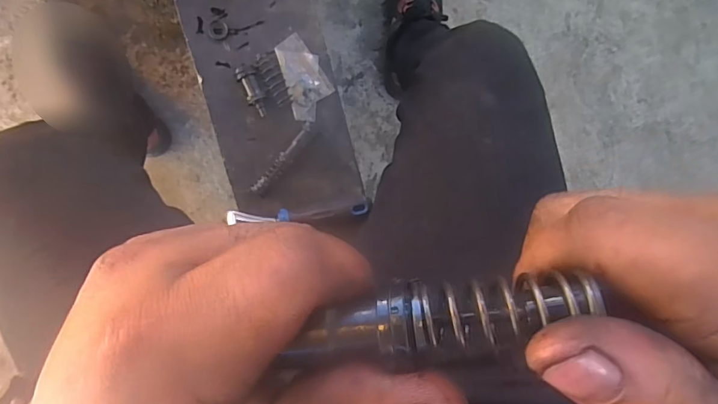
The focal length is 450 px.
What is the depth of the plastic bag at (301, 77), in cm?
46.8
